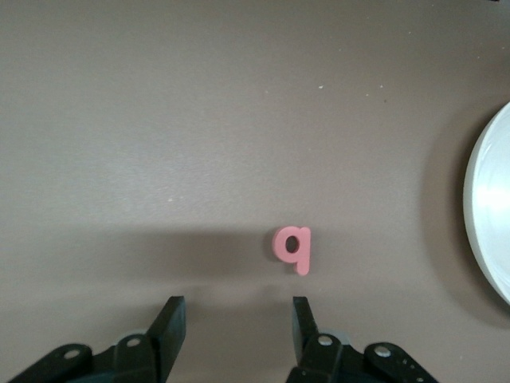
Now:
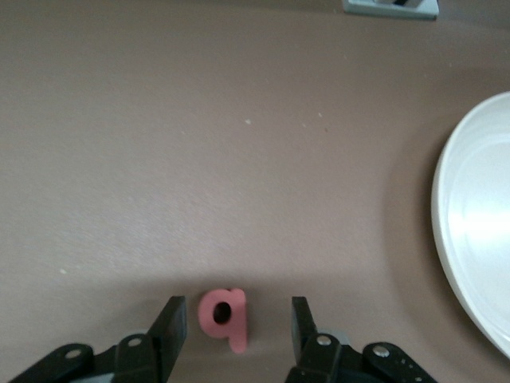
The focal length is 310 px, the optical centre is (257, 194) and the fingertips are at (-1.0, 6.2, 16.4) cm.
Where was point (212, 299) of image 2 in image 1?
[284, 233]
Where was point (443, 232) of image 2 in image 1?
[474, 212]
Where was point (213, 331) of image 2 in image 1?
[285, 257]
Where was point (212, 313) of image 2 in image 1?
[284, 243]
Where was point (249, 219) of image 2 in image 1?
[315, 173]
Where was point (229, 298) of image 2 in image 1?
[298, 233]
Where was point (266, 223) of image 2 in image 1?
[328, 176]
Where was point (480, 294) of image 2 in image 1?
[497, 264]
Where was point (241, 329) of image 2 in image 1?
[307, 257]
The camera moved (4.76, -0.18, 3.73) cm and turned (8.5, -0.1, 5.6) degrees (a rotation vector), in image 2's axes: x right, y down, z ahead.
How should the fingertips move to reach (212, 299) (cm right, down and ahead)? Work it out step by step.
In image 1: (284, 233)
Lens distortion: small
Without the rotation = (284, 233) rotated by (-8.5, 0.1, -5.6) degrees = (291, 278)
Shift in x = 291 − 212 = 79 px
Pixels from centre = 291 − 257 = 34 px
Depth = (focal length × move right − pixels from centre × move ahead) / shift = (310 × 4.76 − 34 × 3.73) / 79 = (1475.6 − 126.82) / 79 = 1348.78 / 79 = 17.1 cm
Right of the camera = (x − centre x) × depth / focal length = (212 − 257) × 17.1 / 310 = -2.5 cm
Down from the camera = (y − centre y) × depth / focal length = (299 − 194) × 17.1 / 310 = 5.8 cm
From the fingertips = (right, down, depth) − fingertips = (-2.5, 5.8, 17.1) − (-1.0, 6.2, 16.4) = (-1.5, -0.4, 0.7) cm
Would closing now pinch that exact spot? maybe
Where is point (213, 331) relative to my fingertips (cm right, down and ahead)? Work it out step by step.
In image 1: (285, 257)
Lens distortion: small
Without the rotation = (285, 257) rotated by (-8.5, 0.1, -5.6) degrees = (295, 303)
Shift in x = 295 − 213 = 82 px
Pixels from centre = 295 − 257 = 38 px
Depth = (focal length × move right − pixels from centre × move ahead) / shift = (310 × 4.76 − 38 × 3.73) / 82 = (1475.6 − 141.74) / 82 = 1333.86 / 82 = 16.3 cm
Right of the camera = (x − centre x) × depth / focal length = (213 − 257) × 16.3 / 310 = -2.3 cm
Down from the camera = (y − centre y) × depth / focal length = (331 − 194) × 16.3 / 310 = 7.2 cm
From the fingertips = (right, down, depth) − fingertips = (-2.3, 7.2, 16.3) − (-1.0, 6.2, 16.4) = (-1.3, 1.0, -0.1) cm
Would closing now pinch that exact spot? yes
